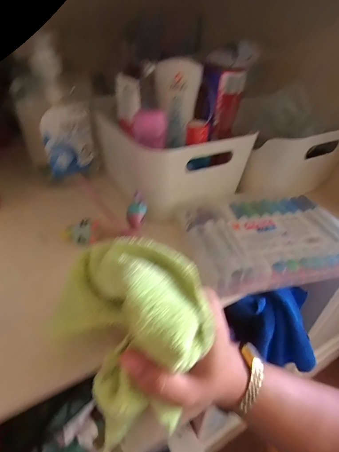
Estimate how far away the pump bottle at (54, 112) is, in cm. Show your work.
Opposite edges: (38, 30), (72, 174)
True size ≈ 20.3 cm
Apparent size = √((72 − 38)² + (174 − 30)²) = 148 px
Focal length ≈ 270 px
Distance = focal length × true size / apparent size = 270 × 20.3 / 148 = 37.0 cm
